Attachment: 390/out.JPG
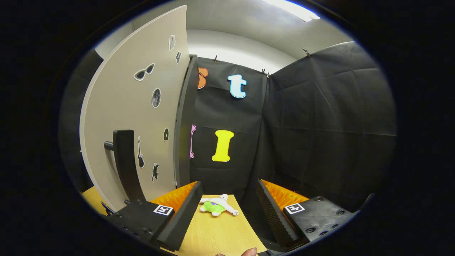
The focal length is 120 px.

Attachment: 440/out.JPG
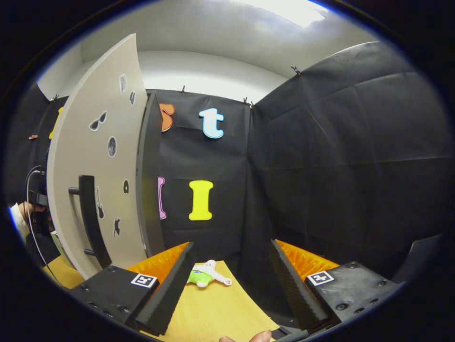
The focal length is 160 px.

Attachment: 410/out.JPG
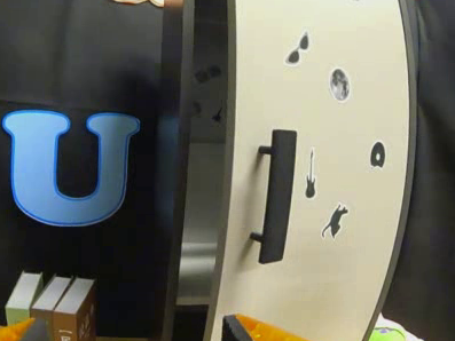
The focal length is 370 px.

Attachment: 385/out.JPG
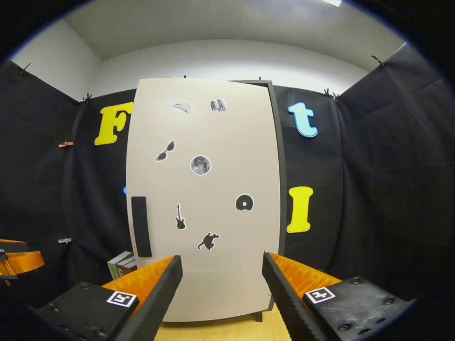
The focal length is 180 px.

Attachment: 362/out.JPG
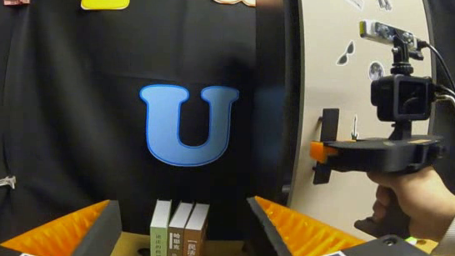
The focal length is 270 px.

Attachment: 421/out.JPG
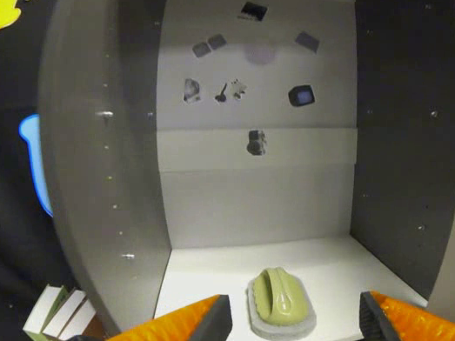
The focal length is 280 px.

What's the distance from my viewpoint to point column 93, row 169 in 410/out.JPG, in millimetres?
About 835 millimeters
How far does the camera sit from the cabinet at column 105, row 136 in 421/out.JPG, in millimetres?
About 255 millimeters
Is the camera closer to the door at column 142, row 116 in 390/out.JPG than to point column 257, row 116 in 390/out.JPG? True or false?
True
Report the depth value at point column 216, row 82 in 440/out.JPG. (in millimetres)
About 1112 millimeters
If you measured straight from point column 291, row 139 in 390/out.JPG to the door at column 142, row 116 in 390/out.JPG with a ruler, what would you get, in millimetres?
About 768 millimeters
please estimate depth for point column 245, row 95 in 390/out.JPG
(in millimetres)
About 971 millimeters
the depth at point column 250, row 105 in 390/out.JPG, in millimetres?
About 998 millimeters
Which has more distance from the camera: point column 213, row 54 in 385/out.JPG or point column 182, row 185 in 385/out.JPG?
Point column 213, row 54 in 385/out.JPG
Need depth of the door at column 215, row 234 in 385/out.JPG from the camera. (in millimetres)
About 362 millimeters
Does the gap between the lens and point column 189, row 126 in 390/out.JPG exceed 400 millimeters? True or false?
True
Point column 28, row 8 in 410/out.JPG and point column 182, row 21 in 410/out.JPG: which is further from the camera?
Point column 28, row 8 in 410/out.JPG
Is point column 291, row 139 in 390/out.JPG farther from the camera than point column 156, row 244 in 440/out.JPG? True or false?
True
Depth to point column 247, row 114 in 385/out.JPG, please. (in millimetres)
About 412 millimeters
